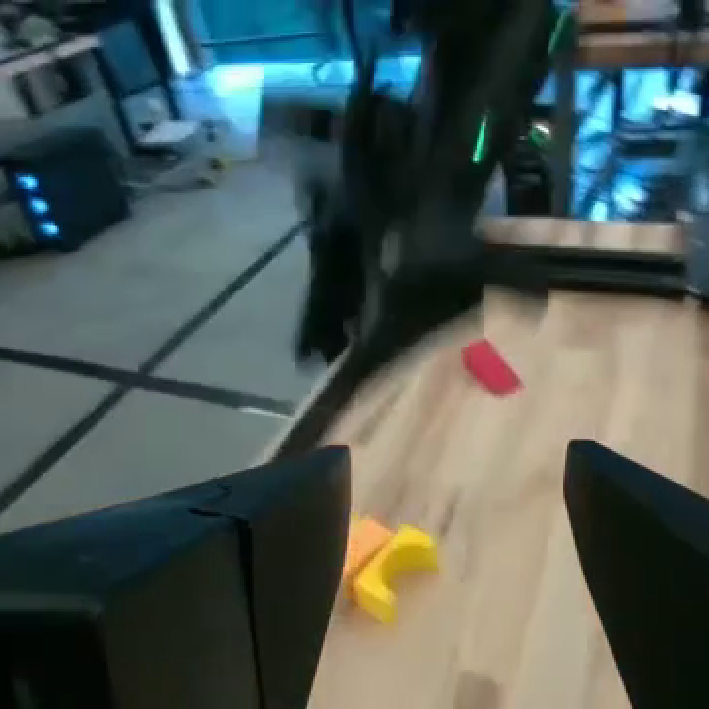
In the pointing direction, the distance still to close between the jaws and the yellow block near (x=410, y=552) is 0.29 m.
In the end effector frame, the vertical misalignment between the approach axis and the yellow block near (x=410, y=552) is 0.24 m down.
